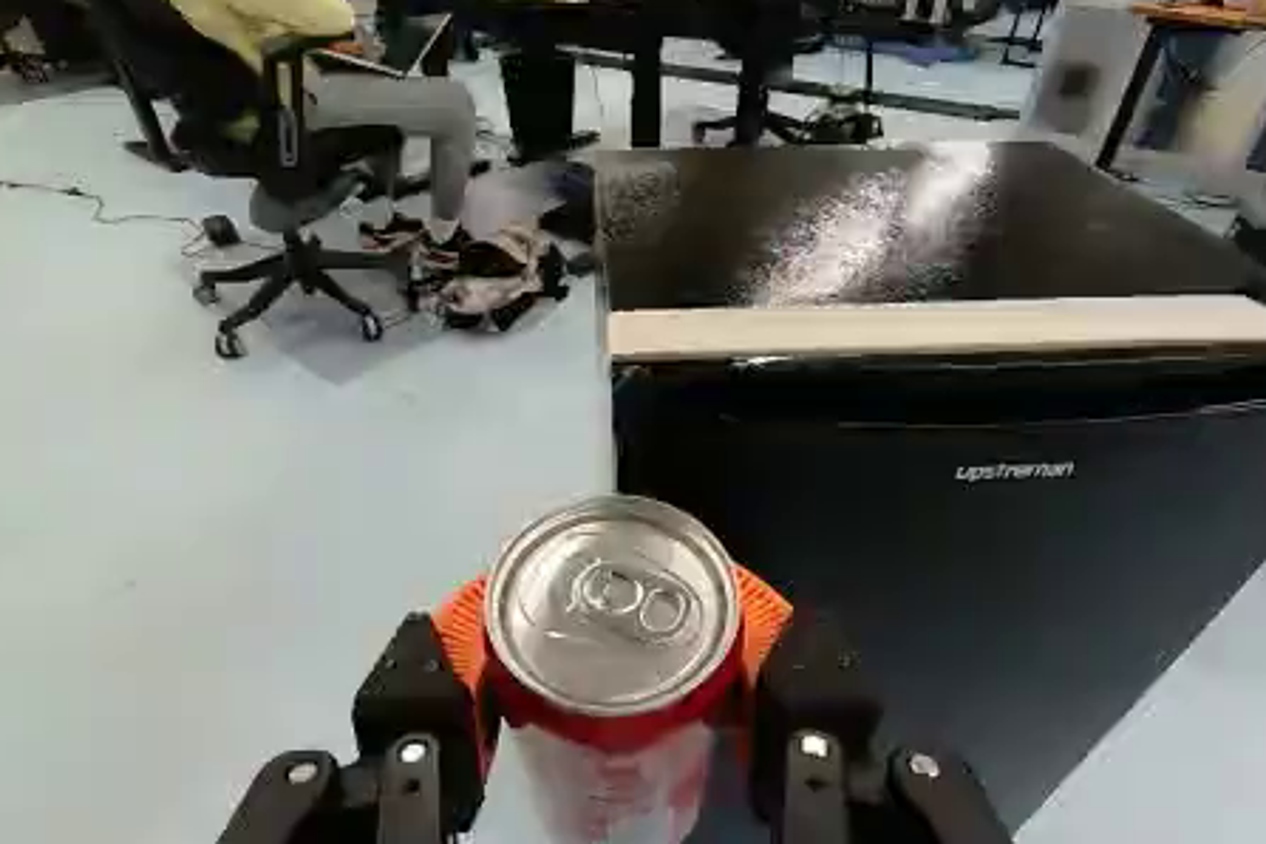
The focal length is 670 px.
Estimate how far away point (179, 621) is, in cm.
122.2
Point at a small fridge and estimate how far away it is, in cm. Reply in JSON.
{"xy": [1001, 414], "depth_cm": 38.7}
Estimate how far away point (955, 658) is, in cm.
52.9
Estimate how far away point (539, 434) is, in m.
1.645
